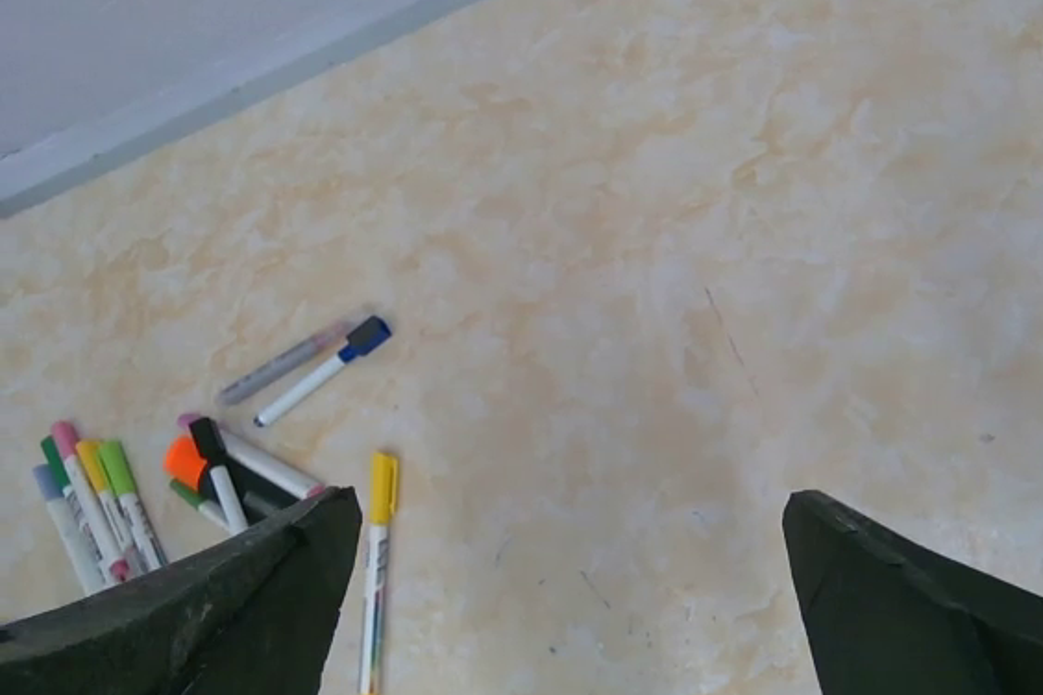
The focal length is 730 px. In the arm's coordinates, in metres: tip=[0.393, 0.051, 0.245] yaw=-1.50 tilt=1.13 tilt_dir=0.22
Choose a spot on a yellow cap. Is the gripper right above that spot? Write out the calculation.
Yellow cap: pixel (385, 485)
Going straight down, the gripper lands at: (723, 552)
Offset right in the picture: about -0.188 m
Offset up in the picture: about 0.039 m
Picture right, in the arm's axes = (cos(yaw), sin(yaw)) = (cos(-1.50), sin(-1.50)) = (0.071, -0.997)
Picture up, in the arm's axes = (-sin(yaw), cos(yaw)) = (0.997, 0.071)
Move = offset right * picture right + offset up * picture up = -0.188 * (0.071, -0.997) + 0.039 * (0.997, 0.071) = (0.026, 0.190) m
Target = tip + move = (0.393, 0.051) + (0.026, 0.190) = (0.419, 0.241) m
Length of the move = sqrt(0.026^2 + 0.190^2) = 0.192 m
Lined up (within 0.02 m)? 0.192 >= 0.02, so no
